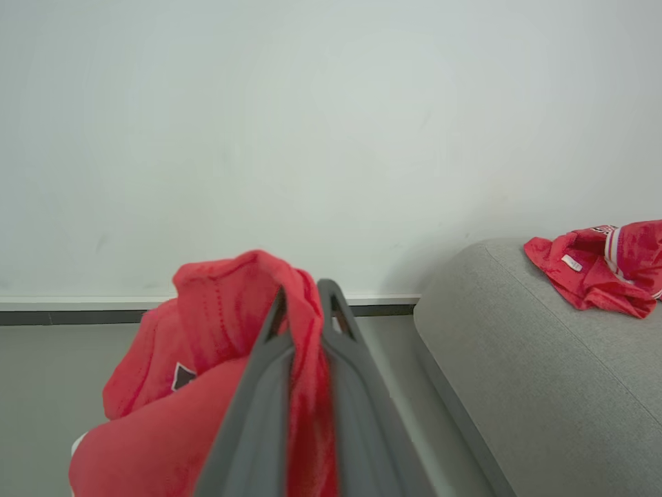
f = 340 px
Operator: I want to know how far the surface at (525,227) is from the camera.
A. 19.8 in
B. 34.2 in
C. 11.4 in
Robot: B
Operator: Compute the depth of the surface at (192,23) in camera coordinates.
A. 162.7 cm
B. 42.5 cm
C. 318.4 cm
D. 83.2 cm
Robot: B
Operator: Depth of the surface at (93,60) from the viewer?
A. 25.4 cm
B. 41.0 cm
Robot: B
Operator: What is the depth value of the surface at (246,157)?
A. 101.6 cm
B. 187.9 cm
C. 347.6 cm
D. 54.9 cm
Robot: D
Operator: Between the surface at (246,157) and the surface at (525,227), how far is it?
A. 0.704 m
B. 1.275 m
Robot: A
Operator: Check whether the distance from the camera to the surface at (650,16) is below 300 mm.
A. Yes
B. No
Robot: B
